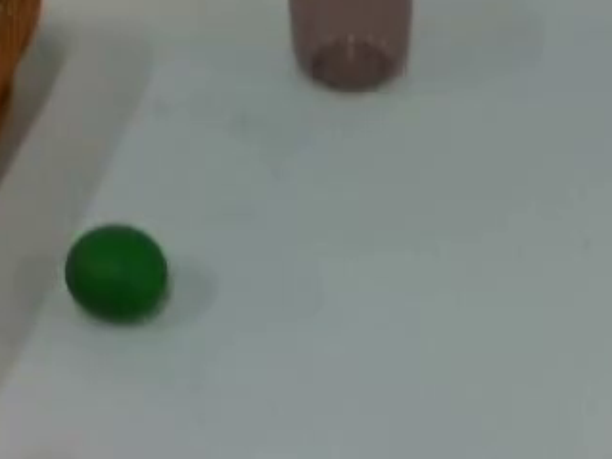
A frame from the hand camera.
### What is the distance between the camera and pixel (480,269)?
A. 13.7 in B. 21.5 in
B

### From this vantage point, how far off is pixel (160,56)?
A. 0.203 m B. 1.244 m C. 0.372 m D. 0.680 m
D

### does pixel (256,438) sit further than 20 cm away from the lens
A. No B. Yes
B

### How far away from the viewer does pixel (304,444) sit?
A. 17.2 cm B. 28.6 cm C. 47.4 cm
C

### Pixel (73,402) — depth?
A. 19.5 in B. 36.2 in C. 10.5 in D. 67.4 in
A

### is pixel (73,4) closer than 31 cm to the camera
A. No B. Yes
A

